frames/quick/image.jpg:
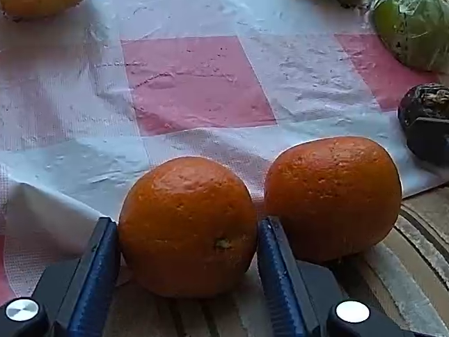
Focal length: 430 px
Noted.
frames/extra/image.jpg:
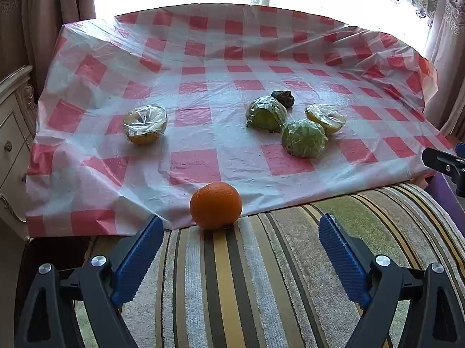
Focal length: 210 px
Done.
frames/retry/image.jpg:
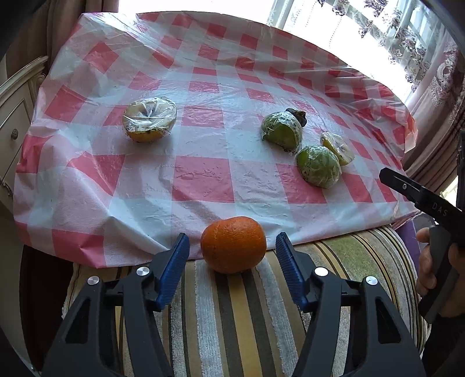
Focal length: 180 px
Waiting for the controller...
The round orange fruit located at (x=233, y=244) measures 4.2cm across.
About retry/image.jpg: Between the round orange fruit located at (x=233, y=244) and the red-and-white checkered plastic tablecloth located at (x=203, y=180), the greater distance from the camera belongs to the red-and-white checkered plastic tablecloth.
